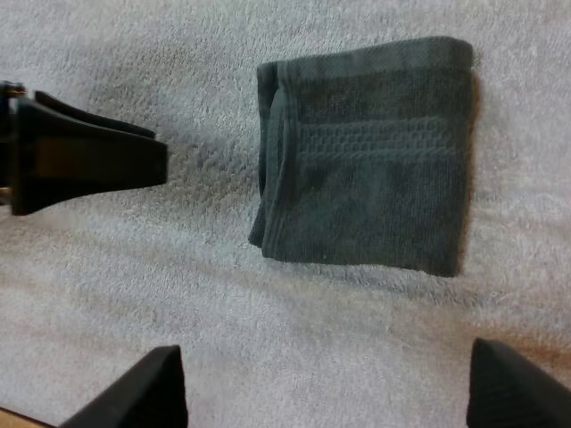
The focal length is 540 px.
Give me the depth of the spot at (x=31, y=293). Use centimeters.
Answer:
44.8 centimeters.
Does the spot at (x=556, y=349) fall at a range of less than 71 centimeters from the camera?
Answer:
Yep.
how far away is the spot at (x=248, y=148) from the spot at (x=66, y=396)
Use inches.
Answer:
9.5 inches.
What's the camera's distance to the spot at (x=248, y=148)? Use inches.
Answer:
16.4 inches.
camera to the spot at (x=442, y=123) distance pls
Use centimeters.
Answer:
34.4 centimeters.
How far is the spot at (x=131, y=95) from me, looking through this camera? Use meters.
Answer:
0.461 meters.
